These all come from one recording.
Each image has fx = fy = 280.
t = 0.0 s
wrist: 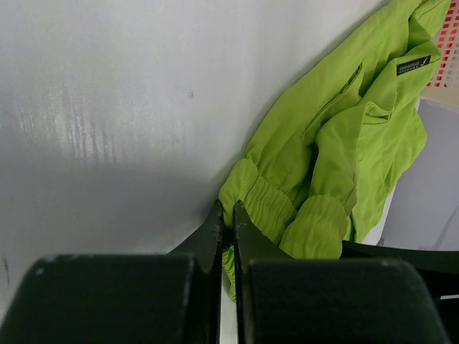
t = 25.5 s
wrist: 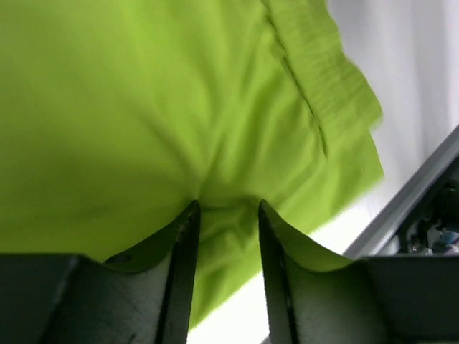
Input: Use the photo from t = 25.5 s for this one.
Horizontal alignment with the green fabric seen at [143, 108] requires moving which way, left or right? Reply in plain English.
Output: To bring the tool in line with the green fabric seen at [143, 108], nudge it left.
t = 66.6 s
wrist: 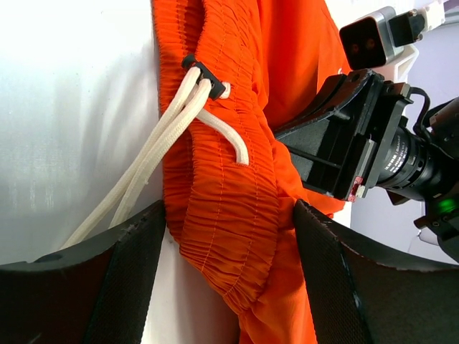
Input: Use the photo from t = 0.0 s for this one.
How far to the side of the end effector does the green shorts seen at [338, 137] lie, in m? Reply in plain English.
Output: The off-center distance of the green shorts seen at [338, 137] from the gripper centerline is 0.077 m right.
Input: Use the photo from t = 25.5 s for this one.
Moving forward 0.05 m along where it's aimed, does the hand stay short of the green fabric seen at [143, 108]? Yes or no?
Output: no
